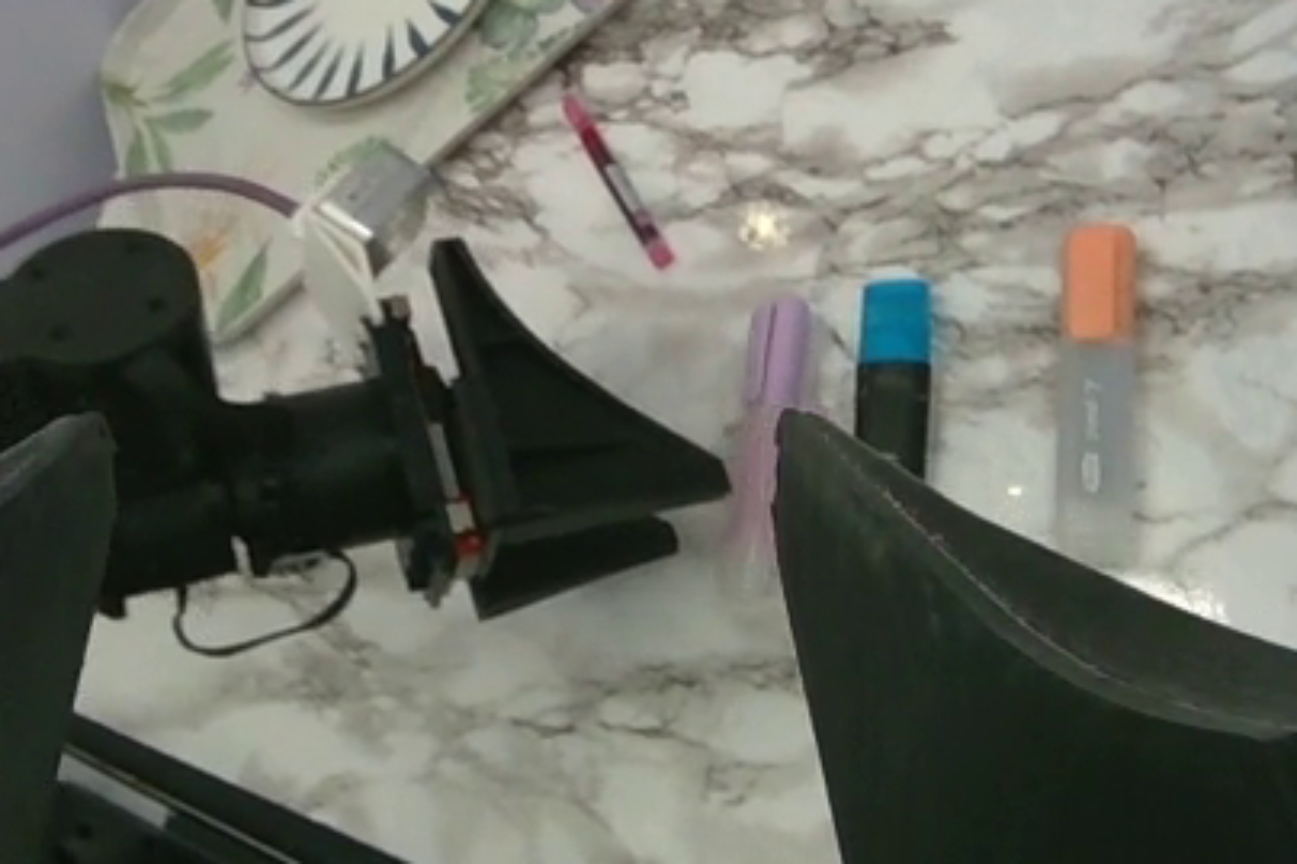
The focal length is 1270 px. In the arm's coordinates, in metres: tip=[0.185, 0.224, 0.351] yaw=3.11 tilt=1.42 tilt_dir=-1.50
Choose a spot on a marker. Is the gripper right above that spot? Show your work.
Marker: pixel (643, 223)
Going straight down, the gripper lands at: (1095, 777)
Error right in the image ≈ -0.133 m
Error up in the image ≈ 0.246 m
Image right, in the arm's axes = (cos(yaw), sin(yaw)) = (cos(3.11), sin(3.11)) = (-1.000, 0.032)
Image up, in the arm's axes = (-sin(yaw), cos(yaw)) = (-0.032, -1.000)
Move = error right * image right + error up * image up = -0.133 * (-1.000, 0.032) + 0.246 * (-0.032, -1.000) = (0.125, -0.250) m
New position = tip + move = (0.185, 0.224) + (0.125, -0.250) = (0.310, -0.026) m
Length of the move = sqrt(0.125^2 + (-0.250)^2) = 0.280 m
Lined up (within 0.02 m)? 0.280 >= 0.02, so no
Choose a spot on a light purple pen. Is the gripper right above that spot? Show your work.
Light purple pen: pixel (778, 345)
Going straight down, the gripper lands at: (1095, 777)
Error right in the image ≈ -0.076 m
Error up in the image ≈ 0.166 m
Image right, in the arm's axes = (cos(yaw), sin(yaw)) = (cos(3.11), sin(3.11)) = (-1.000, 0.032)
Image up, in the arm's axes = (-sin(yaw), cos(yaw)) = (-0.032, -1.000)
Move = error right * image right + error up * image up = -0.076 * (-1.000, 0.032) + 0.166 * (-0.032, -1.000) = (0.071, -0.168) m
New position = tip + move = (0.185, 0.224) + (0.071, -0.168) = (0.256, 0.056) m
Length of the move = sqrt(0.071^2 + (-0.168)^2) = 0.182 m
Lined up (within 0.02 m)? 0.182 >= 0.02, so no
